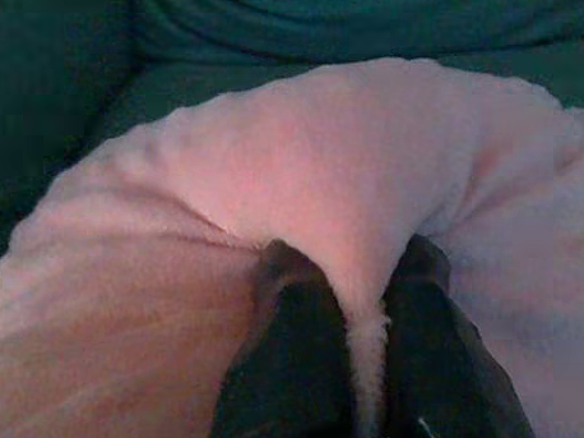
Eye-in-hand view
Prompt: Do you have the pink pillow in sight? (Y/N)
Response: Y.

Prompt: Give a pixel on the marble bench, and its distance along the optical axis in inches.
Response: No marble bench in view, so I can't say.

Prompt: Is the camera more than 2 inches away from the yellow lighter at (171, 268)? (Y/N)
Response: No yellow lighter in view, so I can't say.

